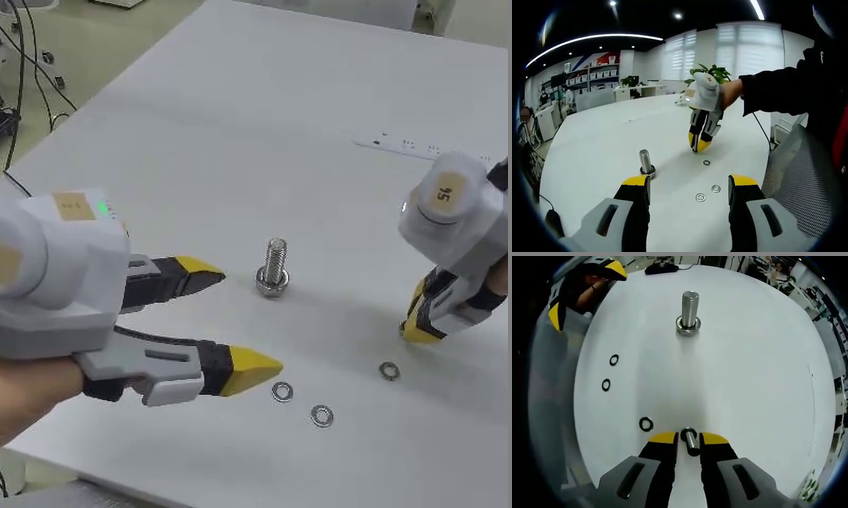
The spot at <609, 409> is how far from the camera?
130mm
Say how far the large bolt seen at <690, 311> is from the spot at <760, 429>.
189mm
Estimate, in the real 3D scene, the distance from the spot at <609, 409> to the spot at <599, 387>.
42mm
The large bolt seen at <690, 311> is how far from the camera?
111mm
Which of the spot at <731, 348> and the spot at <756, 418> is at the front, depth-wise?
the spot at <756, 418>
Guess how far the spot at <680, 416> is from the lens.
131mm
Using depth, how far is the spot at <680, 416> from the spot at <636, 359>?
97mm
